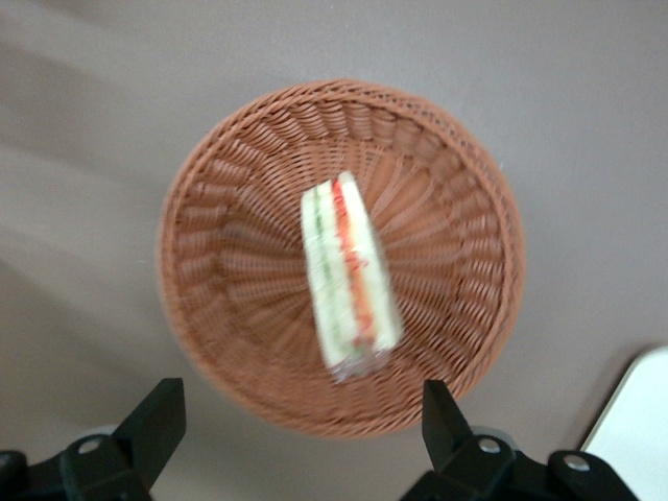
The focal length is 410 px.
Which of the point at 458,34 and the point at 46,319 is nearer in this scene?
the point at 458,34

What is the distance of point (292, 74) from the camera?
34.4cm

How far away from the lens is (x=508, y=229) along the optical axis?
30.0cm

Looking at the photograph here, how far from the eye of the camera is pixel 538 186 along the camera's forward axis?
13.79 inches

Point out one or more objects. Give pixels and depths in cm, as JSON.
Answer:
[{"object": "basket", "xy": [219, 189], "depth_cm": 33.9}]

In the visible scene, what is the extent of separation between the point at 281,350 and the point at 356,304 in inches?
5.94

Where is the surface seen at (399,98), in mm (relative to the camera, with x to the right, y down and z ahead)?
(45, -112, 288)

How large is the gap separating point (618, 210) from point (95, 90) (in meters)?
0.472

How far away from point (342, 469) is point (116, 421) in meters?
0.245

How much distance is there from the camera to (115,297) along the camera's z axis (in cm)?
39.8

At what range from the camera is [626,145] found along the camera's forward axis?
33.9 centimetres

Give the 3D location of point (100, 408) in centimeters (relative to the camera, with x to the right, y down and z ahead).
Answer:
(-25.0, 16.2, 42.5)

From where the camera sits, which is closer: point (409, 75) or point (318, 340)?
point (409, 75)

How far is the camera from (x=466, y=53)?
1.090ft

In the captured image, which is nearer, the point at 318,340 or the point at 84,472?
the point at 84,472

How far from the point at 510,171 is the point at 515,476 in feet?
0.988

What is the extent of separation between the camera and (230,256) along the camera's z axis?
36.9 centimetres

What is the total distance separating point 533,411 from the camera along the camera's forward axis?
1.292ft
